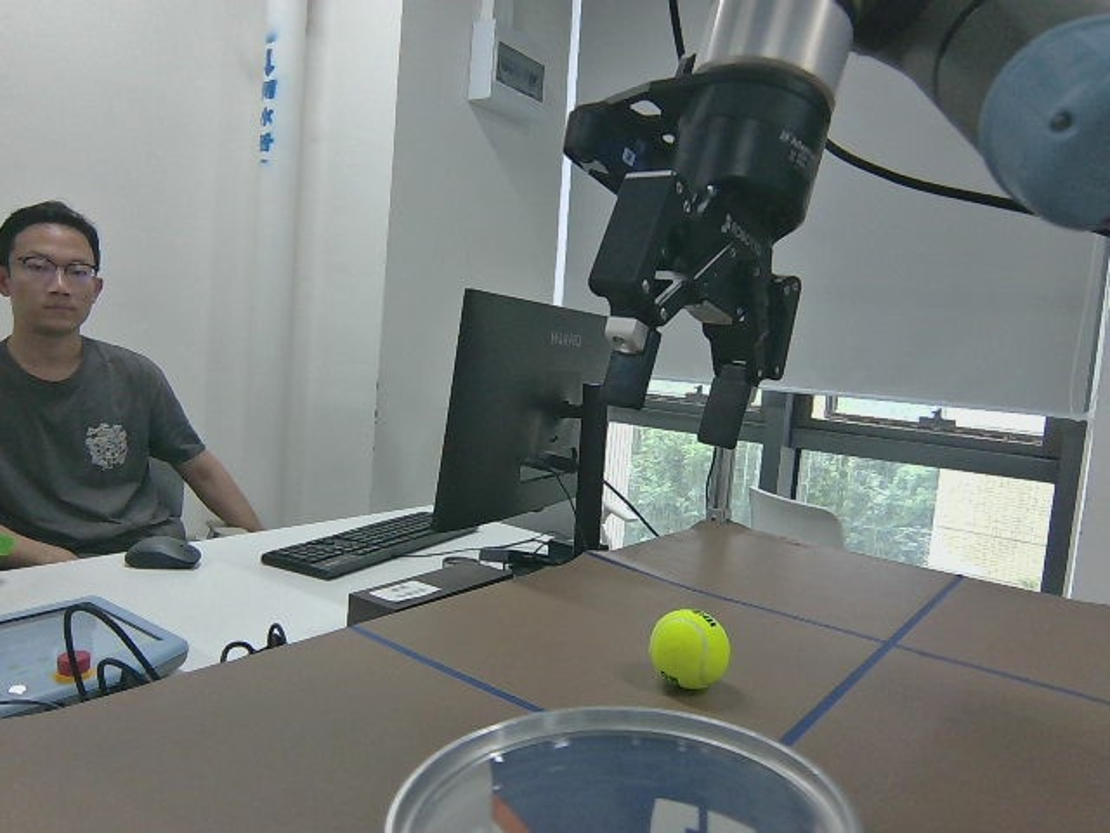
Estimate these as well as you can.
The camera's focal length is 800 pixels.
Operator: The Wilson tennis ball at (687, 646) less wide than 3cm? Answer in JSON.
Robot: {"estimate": false}
